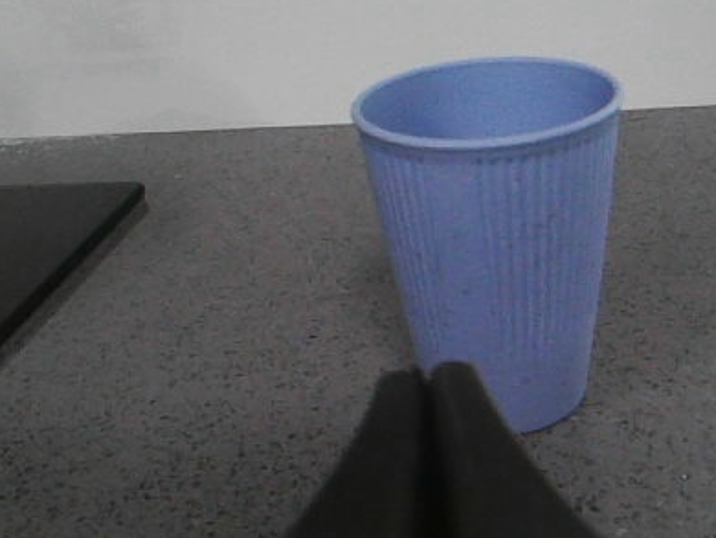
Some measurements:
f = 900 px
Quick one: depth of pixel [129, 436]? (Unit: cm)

About 32.1 cm.

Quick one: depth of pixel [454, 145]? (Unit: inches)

I'd estimate 9.1 in.

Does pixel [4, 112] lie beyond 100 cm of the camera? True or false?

False

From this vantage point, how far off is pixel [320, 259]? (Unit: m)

Around 0.420 m.

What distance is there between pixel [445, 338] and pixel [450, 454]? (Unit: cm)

Roughly 18.4 cm in a straight line.

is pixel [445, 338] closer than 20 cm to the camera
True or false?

False

